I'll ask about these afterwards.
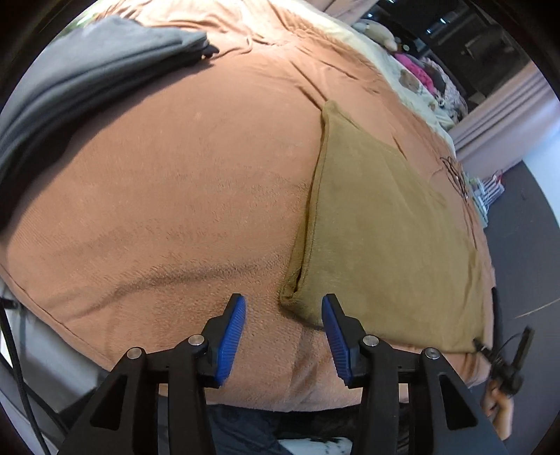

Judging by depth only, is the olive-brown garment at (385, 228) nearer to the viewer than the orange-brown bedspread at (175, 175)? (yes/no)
No
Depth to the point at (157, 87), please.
6.8 inches
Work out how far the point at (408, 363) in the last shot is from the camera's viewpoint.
2.4 inches
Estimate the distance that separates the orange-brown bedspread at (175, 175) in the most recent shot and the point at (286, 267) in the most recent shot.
4.3 inches
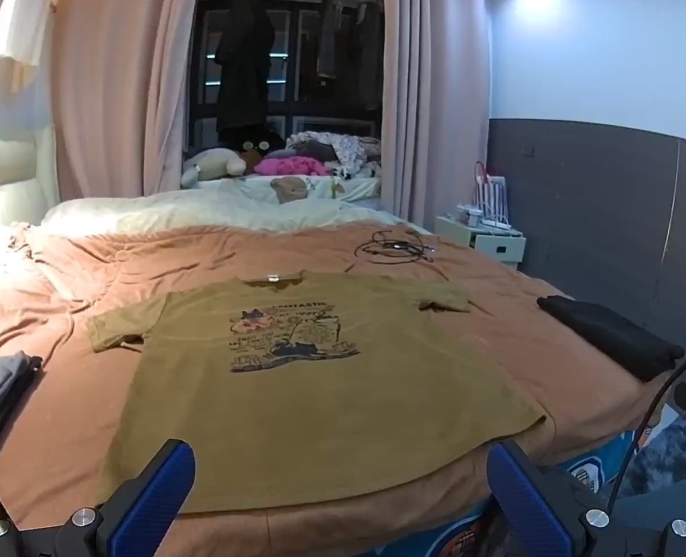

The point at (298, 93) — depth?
102.6 inches
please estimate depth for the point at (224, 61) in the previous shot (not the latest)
10.3 inches
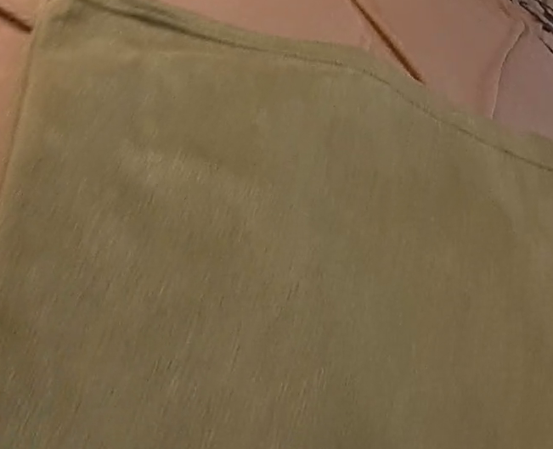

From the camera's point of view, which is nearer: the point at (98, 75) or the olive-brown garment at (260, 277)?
The olive-brown garment at (260, 277)
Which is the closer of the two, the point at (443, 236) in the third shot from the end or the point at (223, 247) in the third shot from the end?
The point at (223, 247) in the third shot from the end
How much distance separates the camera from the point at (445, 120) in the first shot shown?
47.8 inches
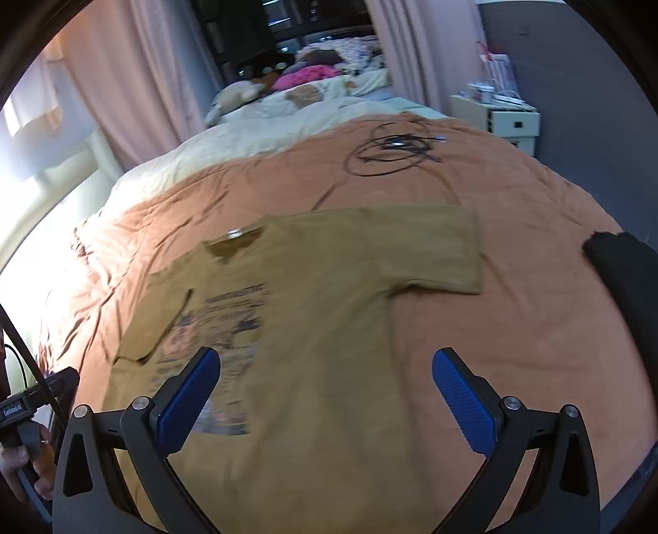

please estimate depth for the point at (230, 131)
40.7 inches
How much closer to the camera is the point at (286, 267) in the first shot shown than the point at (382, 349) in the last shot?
4.6 inches
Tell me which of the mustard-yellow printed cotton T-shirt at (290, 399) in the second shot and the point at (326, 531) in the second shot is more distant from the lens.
The mustard-yellow printed cotton T-shirt at (290, 399) in the second shot
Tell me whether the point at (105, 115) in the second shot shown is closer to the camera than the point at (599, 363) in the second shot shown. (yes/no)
No
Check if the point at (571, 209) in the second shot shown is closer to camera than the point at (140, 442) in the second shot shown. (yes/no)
No
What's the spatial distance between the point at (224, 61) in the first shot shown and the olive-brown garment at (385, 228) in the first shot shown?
14.4 inches
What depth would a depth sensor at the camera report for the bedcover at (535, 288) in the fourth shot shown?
10.4 inches
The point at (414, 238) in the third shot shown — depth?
9.4 inches
